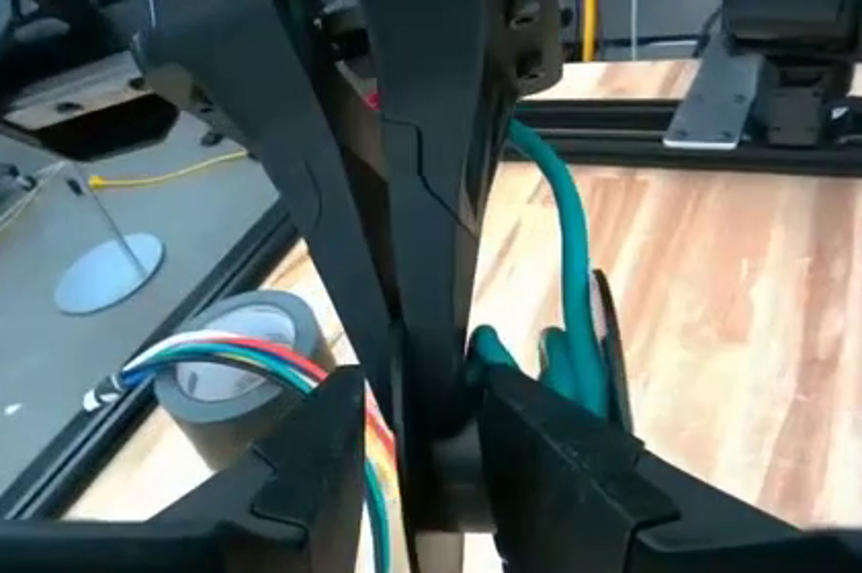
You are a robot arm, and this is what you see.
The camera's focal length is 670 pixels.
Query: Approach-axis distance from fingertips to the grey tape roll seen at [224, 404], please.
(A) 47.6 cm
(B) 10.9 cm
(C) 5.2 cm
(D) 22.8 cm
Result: D
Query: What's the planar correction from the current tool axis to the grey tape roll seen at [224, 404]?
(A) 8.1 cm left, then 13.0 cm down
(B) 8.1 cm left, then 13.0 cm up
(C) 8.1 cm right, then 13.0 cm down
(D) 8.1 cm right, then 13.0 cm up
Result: A
